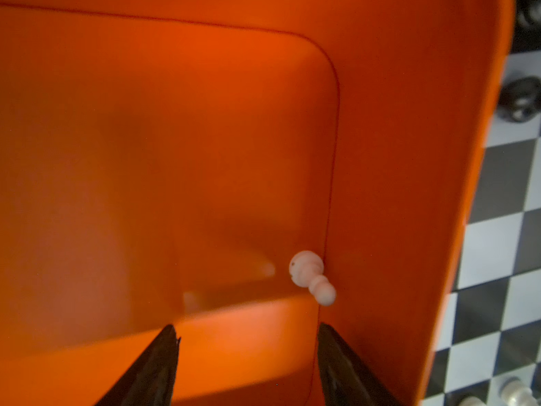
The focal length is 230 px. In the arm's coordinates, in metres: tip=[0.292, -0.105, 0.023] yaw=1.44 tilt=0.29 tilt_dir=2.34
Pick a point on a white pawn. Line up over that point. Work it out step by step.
White pawn: at (312, 277)
Going straight down, the gripper lands at: (242, 315)
Gap right in the image ~ 0.027 m
Gap up in the image ~ 0.022 m
Image right, in the arm's axes = (cos(yaw), sin(yaw)) = (cos(1.44), sin(1.44)) = (0.130, 0.991)
Image up, in the arm's axes = (-sin(yaw), cos(yaw)) = (-0.991, 0.130)
Move = gap right * image right + gap up * image up = 0.027 * (0.130, 0.991) + 0.022 * (-0.991, 0.130) = (-0.018, 0.030) m
Goal = tip + move = (0.292, -0.105) + (-0.018, 0.030) = (0.274, -0.075) m
Distance to move = sqrt((-0.018)**2 + 0.030**2) = 0.035 m
Lined up to begin with (within 0.02 m)? 0.035 >= 0.02, so no
